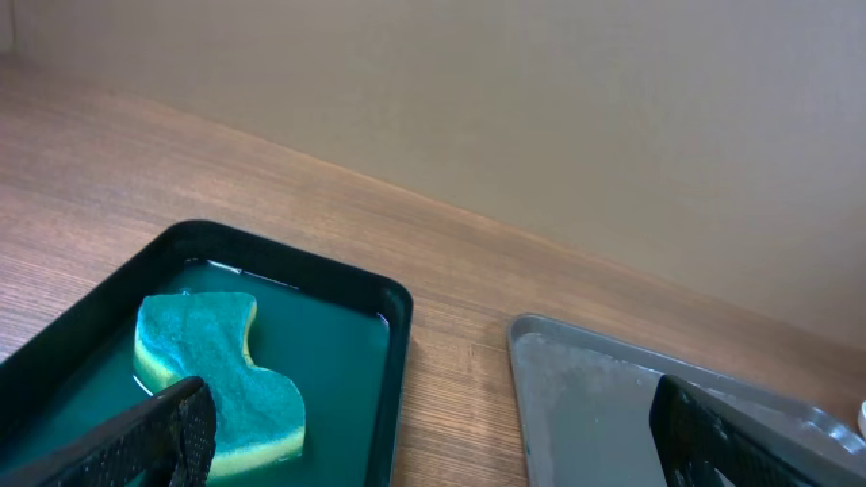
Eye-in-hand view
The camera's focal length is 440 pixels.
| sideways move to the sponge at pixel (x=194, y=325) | 5.5 inches left |
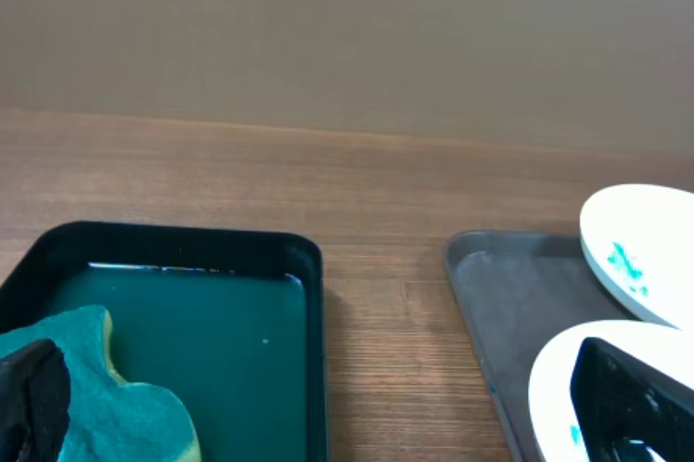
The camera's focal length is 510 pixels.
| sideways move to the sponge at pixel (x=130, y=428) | 3.3 inches left |
